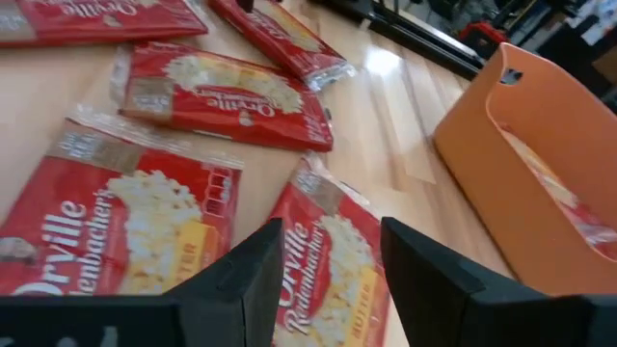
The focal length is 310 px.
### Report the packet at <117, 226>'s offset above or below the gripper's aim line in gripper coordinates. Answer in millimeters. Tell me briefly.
You'd move 23 millimeters down.

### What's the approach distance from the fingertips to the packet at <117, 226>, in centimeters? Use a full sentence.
The forward offset of the packet at <117, 226> from the gripper's fingertips along the approach axis is 4.1 centimeters.

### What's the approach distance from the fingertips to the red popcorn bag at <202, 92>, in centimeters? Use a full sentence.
The forward offset of the red popcorn bag at <202, 92> from the gripper's fingertips along the approach axis is 14.4 centimeters.

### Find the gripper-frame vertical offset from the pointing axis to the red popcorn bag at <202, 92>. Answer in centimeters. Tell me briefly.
It's 3.2 centimeters up in the gripper's frame.

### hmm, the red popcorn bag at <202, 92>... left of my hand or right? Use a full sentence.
Aligning the TCP with the red popcorn bag at <202, 92> requires a shift to the left.

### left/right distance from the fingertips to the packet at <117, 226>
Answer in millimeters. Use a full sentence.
For the fingers to line up with the packet at <117, 226>, the hand should shift 105 millimeters left.

